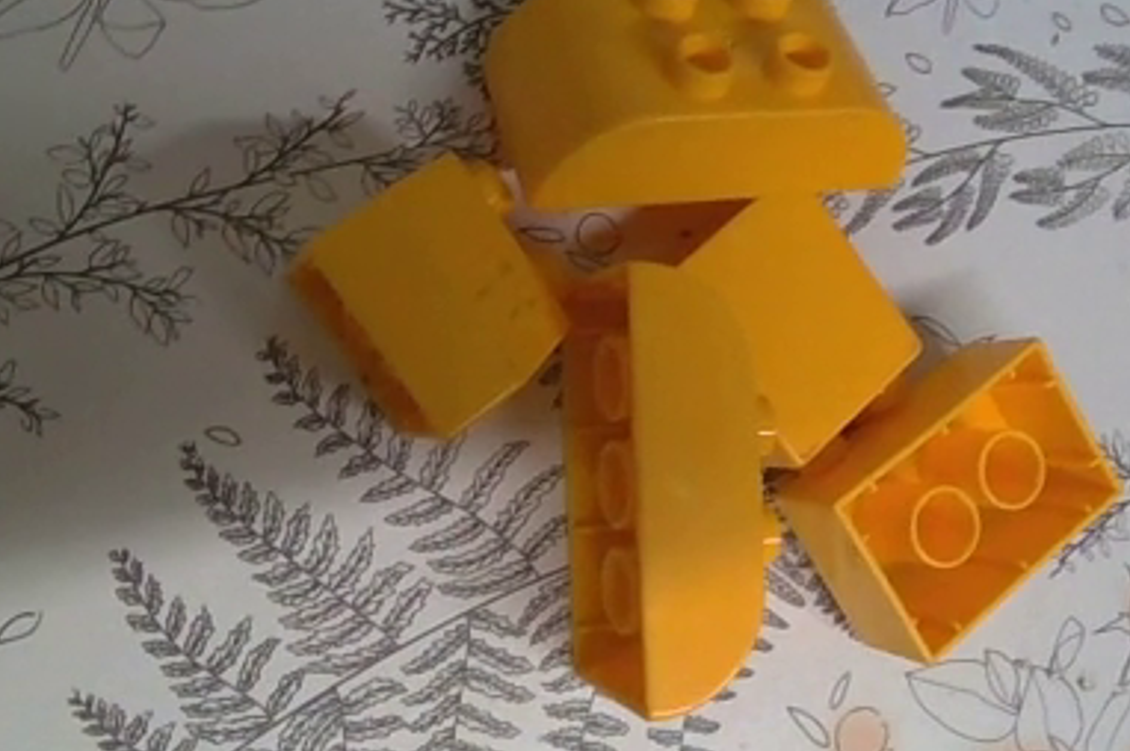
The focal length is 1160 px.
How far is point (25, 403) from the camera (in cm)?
16.4
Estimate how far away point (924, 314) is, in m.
0.210
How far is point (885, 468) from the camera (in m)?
0.180
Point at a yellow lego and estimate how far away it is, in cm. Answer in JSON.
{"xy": [661, 84], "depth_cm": 16.4}
